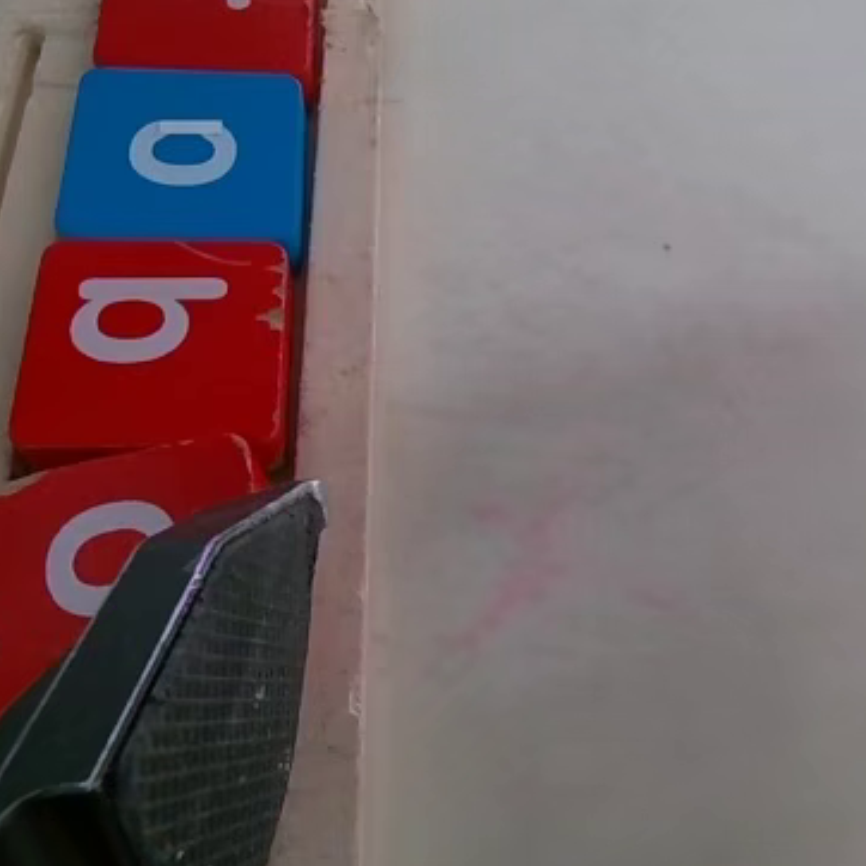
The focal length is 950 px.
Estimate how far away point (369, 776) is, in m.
0.104
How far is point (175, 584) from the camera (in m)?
0.070
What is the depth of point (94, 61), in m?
0.136
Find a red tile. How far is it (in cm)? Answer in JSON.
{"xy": [156, 338], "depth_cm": 11.6}
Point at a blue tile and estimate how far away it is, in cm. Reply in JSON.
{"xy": [183, 154], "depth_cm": 13.0}
